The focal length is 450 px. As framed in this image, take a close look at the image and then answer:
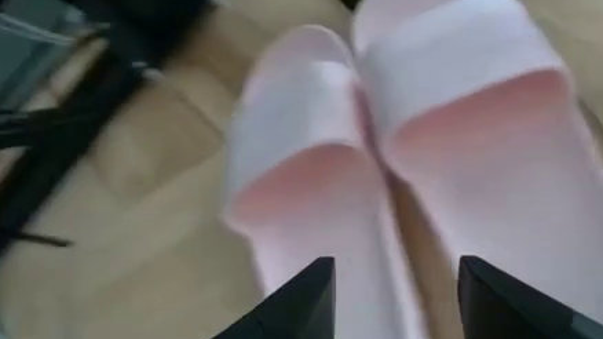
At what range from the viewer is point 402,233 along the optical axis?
24.3 cm

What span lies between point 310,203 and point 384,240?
51mm

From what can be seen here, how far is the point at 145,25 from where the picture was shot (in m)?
0.50

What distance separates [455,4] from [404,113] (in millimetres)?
68

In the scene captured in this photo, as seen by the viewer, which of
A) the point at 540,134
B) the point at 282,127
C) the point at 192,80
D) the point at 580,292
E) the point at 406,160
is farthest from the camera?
the point at 192,80

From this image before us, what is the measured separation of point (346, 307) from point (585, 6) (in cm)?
26.4

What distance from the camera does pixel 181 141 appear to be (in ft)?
1.50

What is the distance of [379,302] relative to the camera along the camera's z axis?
222mm

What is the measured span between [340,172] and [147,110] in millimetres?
321

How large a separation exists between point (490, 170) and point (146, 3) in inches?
16.26

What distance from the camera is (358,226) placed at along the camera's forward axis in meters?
0.24

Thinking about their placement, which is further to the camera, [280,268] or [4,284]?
[4,284]

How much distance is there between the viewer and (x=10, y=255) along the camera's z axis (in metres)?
0.54

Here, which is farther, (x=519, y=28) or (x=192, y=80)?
(x=192, y=80)

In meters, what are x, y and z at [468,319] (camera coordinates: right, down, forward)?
(0.036, 0.032, 0.090)

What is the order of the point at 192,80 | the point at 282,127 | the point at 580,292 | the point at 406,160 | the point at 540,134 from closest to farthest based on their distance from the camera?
the point at 580,292, the point at 540,134, the point at 406,160, the point at 282,127, the point at 192,80

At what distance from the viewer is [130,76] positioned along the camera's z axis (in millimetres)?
513

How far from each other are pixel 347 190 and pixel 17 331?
1.389ft

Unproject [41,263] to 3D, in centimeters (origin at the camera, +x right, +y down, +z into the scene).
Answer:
(-27.2, 10.1, 50.2)

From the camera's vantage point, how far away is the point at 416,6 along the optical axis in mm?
265

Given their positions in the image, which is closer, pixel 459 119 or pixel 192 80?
pixel 459 119

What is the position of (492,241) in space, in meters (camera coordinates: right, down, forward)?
(0.090, 0.034, 0.198)

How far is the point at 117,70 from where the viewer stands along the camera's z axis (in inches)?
20.39
